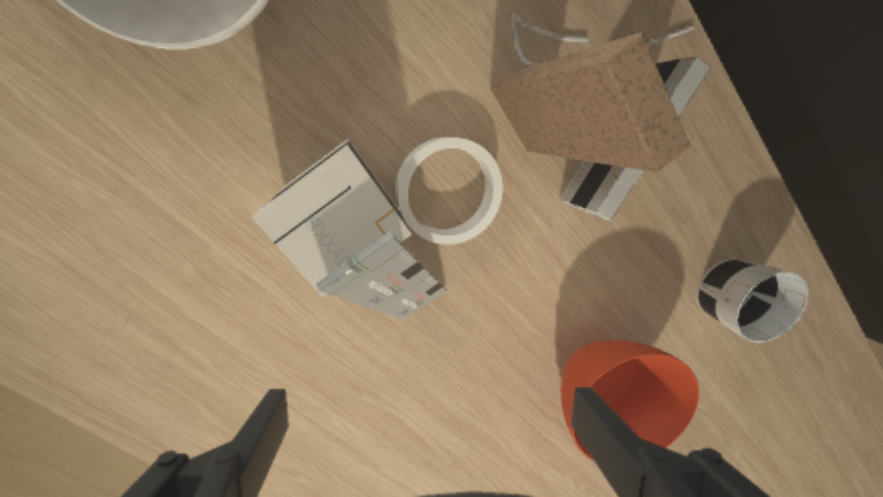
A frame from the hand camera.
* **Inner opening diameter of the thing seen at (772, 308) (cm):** 7.3
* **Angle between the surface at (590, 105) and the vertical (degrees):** 0
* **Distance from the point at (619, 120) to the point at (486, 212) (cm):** 15.7
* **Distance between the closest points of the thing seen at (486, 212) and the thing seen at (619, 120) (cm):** 3.4
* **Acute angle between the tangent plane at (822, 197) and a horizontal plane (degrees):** 90
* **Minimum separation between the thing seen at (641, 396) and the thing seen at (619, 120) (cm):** 20.3
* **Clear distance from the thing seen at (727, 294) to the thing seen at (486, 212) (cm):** 25.9
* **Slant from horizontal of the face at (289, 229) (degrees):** 0
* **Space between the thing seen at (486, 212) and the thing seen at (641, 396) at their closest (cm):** 17.3
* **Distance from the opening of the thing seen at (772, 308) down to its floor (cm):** 4.8
